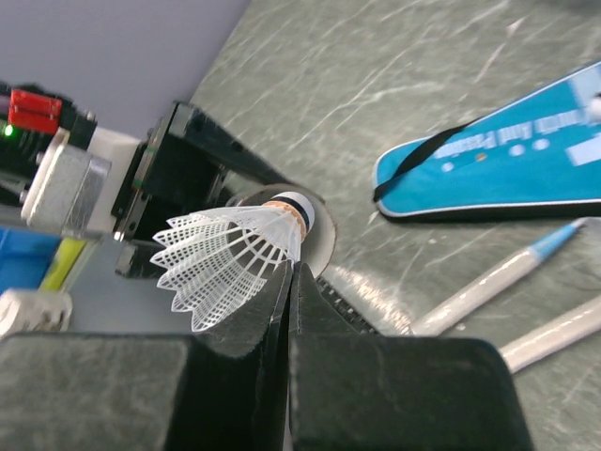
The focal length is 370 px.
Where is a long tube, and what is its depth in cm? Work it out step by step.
Position in the image: (520, 263)
Opposite edges: (493, 268), (506, 287)
Size in pixels = sqrt((506 - 493)**2 + (287 - 268)**2) = 23 px
Physical size ~ 2.4 cm
Distance = focal length * physical size / size in pixels = 370 * 2.4 / 23 = 38.6 cm
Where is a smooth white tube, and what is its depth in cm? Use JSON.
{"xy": [580, 321], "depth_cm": 35.6}
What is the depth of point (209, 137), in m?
0.234
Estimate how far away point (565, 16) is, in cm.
44.0
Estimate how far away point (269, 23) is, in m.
0.704
